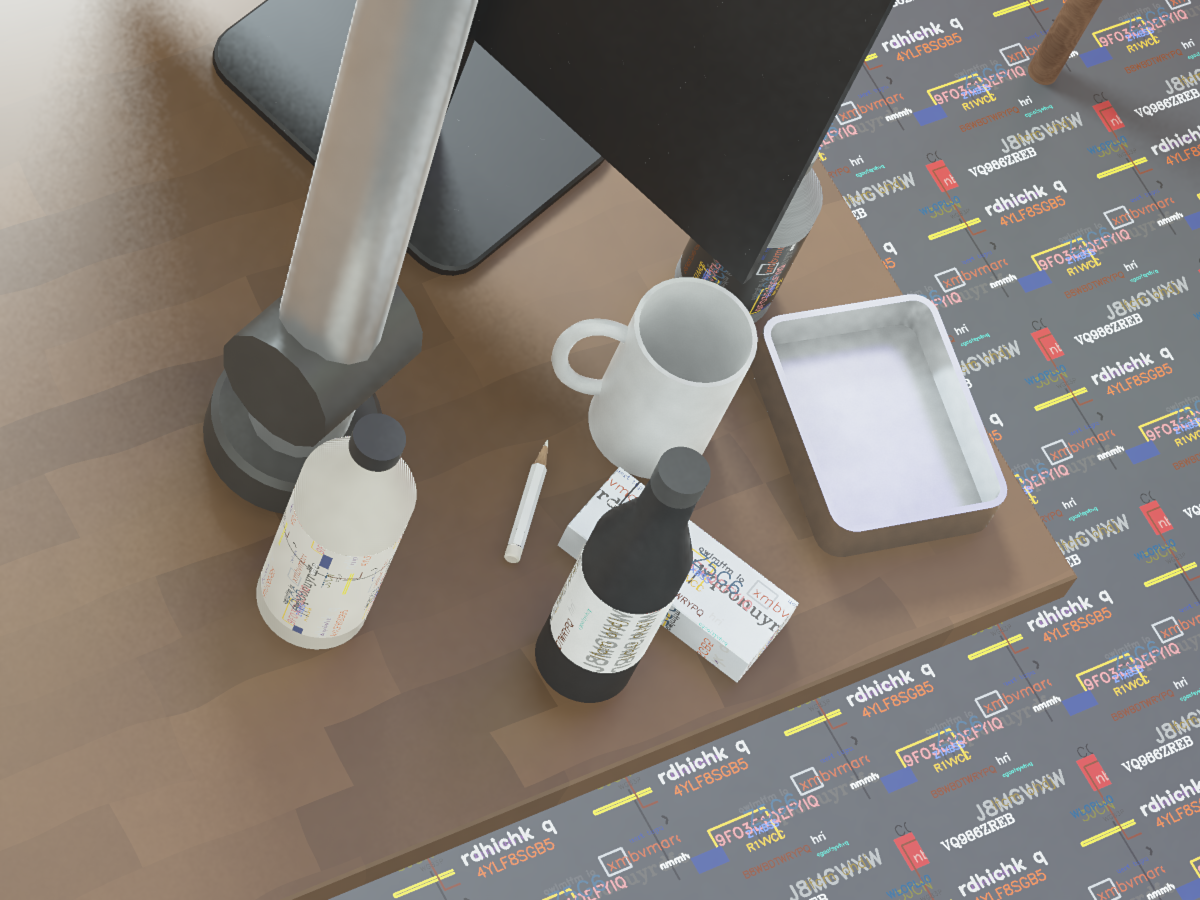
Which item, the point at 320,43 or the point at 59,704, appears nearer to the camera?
the point at 59,704

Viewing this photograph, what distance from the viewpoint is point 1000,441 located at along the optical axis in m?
3.983

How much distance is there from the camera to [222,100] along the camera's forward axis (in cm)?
287.3

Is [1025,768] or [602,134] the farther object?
[1025,768]

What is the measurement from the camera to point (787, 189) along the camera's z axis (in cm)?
268.6

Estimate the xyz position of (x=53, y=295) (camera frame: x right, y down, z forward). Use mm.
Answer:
(-328, -93, 2774)

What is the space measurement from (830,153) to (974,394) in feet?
0.858

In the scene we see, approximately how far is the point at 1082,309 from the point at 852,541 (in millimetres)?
1311

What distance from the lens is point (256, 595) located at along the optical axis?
2.707 m

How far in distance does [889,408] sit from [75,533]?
1.721ft

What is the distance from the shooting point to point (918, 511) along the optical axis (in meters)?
2.846

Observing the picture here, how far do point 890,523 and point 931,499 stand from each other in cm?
6.1

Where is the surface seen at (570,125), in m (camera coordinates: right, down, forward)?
(-0.018, -0.197, 2.797)

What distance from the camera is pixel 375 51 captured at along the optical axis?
239.4 centimetres

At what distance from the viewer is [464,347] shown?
9.276ft

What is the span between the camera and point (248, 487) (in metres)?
2.720

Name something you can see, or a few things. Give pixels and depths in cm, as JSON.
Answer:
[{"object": "tray", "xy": [877, 425], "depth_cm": 287.0}, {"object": "mug", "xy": [664, 371], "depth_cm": 271.9}]
